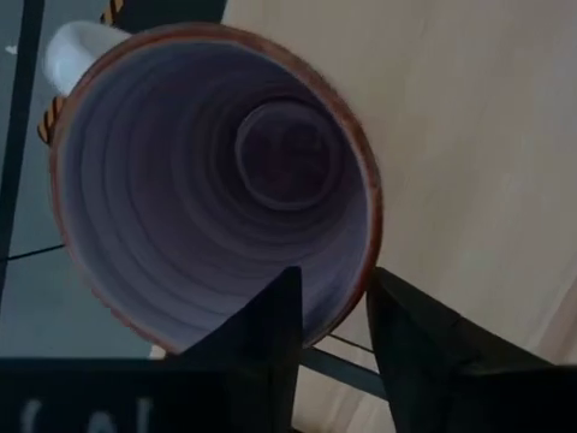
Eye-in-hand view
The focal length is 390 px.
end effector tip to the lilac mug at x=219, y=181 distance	2.9 in
